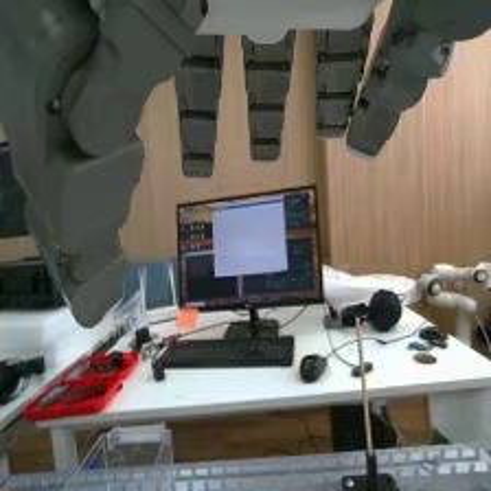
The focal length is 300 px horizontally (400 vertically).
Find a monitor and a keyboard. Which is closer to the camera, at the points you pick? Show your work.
Monitor: pixel (257, 250), depth ≈ 109.7 cm
Keyboard: pixel (279, 351), depth ≈ 91.7 cm
Depths: 91.7 < 109.7
Closer: keyboard
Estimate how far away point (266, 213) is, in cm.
109.8
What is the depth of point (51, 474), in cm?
47.9
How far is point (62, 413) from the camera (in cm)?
73.7
